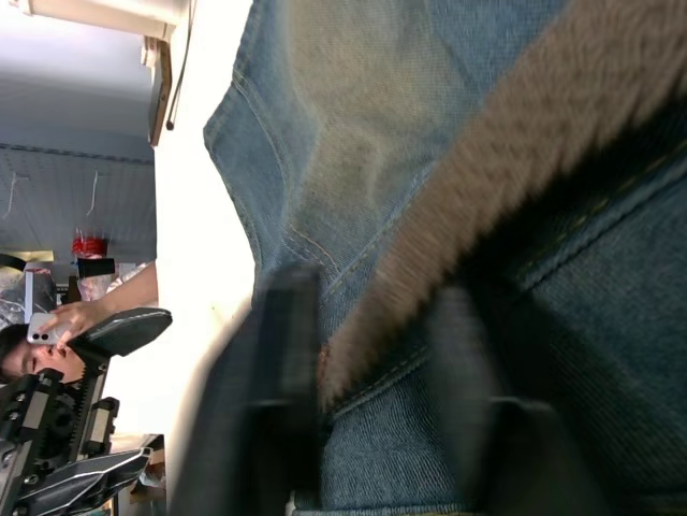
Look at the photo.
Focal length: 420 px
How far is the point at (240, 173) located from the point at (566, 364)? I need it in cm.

24.4 cm

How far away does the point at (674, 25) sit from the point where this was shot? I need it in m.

0.061 m

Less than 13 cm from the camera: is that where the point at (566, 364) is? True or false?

True

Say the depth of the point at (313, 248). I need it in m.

0.156 m

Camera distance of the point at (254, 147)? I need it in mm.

263 mm

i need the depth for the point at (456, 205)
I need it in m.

0.074 m

